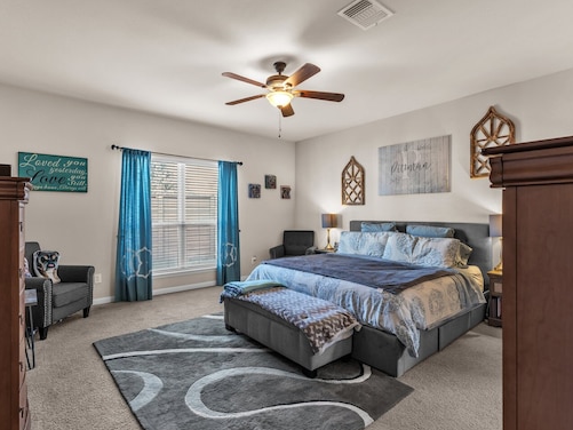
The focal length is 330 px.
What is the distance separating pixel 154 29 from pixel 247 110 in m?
2.02

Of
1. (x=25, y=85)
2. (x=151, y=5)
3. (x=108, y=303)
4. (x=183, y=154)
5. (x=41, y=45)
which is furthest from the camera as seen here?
(x=183, y=154)

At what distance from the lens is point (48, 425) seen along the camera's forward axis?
1800 mm

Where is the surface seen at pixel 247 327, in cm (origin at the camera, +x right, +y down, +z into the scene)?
(-37, 105, 299)

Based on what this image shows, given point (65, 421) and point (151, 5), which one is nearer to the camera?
point (65, 421)

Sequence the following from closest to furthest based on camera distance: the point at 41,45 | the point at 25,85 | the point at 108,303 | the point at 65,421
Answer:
1. the point at 65,421
2. the point at 41,45
3. the point at 25,85
4. the point at 108,303

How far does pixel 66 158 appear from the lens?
3.91 metres

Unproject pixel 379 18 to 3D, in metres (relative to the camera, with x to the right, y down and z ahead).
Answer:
(0.67, -1.44, 2.50)

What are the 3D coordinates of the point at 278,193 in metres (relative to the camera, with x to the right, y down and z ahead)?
(-0.17, -0.40, 6.27)

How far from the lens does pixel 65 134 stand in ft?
12.9

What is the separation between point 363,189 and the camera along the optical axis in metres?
5.36

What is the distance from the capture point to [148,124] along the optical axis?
4613mm

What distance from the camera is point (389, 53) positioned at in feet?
9.98

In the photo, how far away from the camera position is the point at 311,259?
4.09 m

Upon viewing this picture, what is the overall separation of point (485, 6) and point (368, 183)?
10.0 feet

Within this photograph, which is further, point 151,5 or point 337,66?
point 337,66

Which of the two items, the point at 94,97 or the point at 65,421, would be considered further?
the point at 94,97

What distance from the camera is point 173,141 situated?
192 inches

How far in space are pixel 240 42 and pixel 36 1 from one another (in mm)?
1455

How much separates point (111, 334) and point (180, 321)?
27.7 inches

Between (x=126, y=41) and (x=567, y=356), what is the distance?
328 cm

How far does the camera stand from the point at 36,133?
3.72 metres

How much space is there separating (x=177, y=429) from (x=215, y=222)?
12.6 feet
